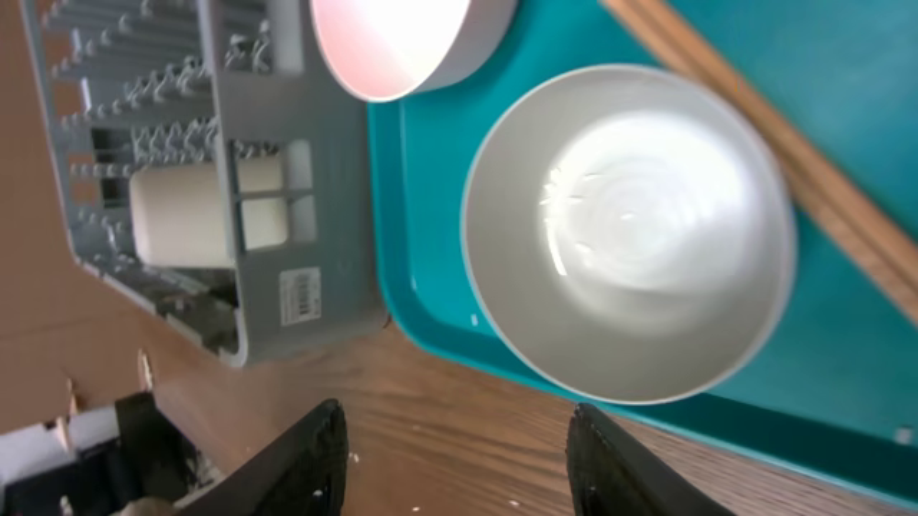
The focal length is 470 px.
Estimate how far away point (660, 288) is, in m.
0.198
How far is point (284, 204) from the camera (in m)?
0.275
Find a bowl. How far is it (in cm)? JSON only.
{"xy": [628, 235], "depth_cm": 20.3}
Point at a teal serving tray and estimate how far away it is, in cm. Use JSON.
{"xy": [811, 410], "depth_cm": 17.2}
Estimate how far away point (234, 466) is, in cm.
61.5
